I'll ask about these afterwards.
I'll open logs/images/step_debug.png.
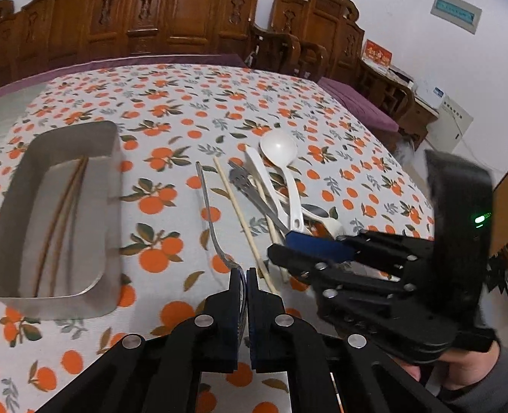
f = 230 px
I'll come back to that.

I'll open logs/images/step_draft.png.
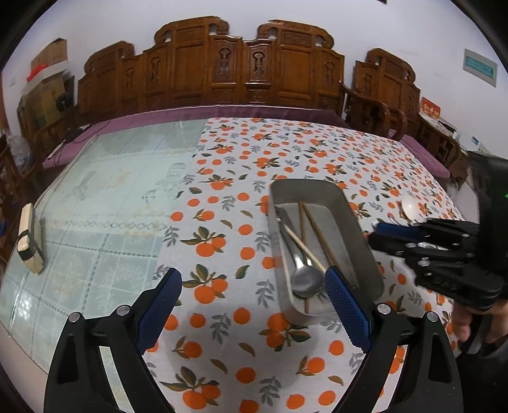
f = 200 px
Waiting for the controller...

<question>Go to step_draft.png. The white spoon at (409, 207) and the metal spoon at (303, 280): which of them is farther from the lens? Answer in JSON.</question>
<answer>{"estimate": "white spoon"}</answer>
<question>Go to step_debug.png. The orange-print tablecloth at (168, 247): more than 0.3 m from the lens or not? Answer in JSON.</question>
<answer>{"estimate": false}</answer>
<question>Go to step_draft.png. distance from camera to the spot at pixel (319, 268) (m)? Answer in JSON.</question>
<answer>{"estimate_m": 0.253}</answer>
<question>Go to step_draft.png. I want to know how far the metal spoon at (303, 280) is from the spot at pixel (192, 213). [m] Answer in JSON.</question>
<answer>{"estimate_m": 0.204}</answer>
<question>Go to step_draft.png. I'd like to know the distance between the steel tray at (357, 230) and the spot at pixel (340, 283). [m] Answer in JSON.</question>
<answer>{"estimate_m": 0.188}</answer>
